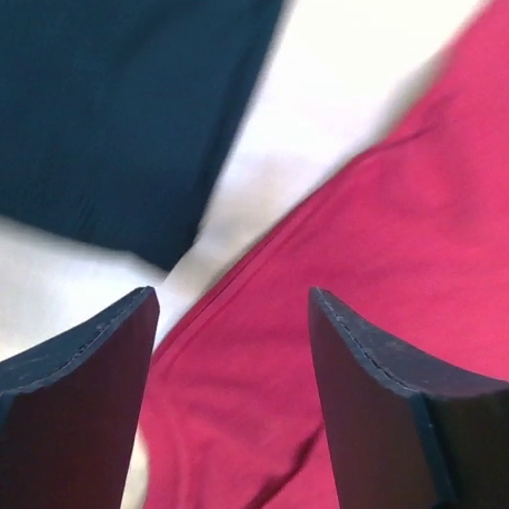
1. What's the horizontal offset of the red cloth at pixel [457, 233] from the tool tip in this view, in centimetres? Digits only. Count right as positive.
11.2
2. For this image, determine the depth of the red cloth at pixel [457, 233]. Use centimetres. Digits only.
22.0
